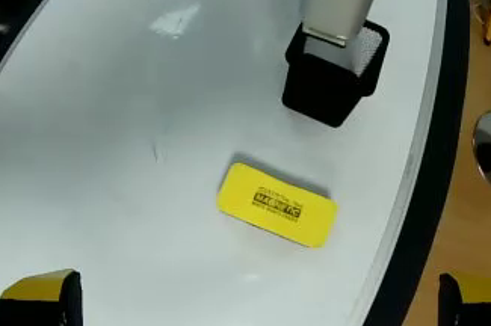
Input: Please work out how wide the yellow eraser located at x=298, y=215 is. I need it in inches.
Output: 1.9 in
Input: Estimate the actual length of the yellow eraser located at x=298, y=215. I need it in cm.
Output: 10.8 cm
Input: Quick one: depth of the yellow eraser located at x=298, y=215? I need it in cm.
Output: 28.8 cm
